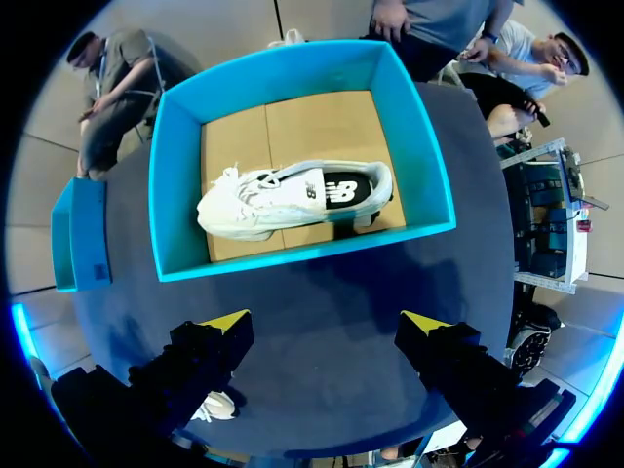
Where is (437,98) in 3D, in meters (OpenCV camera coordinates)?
(0.259, -0.327, 0.341)

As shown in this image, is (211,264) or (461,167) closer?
(211,264)

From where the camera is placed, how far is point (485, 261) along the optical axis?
0.348m

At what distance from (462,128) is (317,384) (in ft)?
2.120

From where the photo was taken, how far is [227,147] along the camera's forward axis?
0.328 metres

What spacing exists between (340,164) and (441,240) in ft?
0.792

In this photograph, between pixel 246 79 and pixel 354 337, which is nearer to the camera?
pixel 246 79

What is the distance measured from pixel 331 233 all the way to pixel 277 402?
39.3 cm

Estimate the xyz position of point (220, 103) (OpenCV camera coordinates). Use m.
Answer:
(-0.193, -0.251, 0.281)

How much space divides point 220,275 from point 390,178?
1.049ft

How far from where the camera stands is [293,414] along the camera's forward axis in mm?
347

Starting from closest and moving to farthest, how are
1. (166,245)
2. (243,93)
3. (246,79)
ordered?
(166,245) < (246,79) < (243,93)

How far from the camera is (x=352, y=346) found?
1.132ft

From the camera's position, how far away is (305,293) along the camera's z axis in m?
0.341

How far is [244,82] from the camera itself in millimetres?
246

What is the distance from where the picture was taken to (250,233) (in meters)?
0.278

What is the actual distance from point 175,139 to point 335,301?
1.289 ft

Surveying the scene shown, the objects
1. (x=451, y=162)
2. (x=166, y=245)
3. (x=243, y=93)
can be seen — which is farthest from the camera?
(x=451, y=162)

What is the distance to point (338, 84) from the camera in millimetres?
304

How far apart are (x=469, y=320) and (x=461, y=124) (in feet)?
1.470

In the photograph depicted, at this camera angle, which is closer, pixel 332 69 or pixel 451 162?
pixel 332 69

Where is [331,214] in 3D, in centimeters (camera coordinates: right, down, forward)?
(0.6, -2.9, 22.9)

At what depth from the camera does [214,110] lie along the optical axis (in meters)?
0.294
